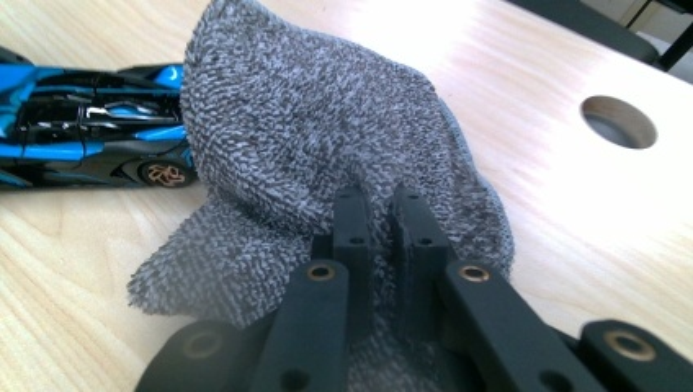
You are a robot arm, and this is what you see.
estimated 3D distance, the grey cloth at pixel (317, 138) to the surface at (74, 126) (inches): 4.6
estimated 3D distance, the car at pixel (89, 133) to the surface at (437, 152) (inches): 6.1
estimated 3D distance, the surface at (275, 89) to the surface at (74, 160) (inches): 4.0
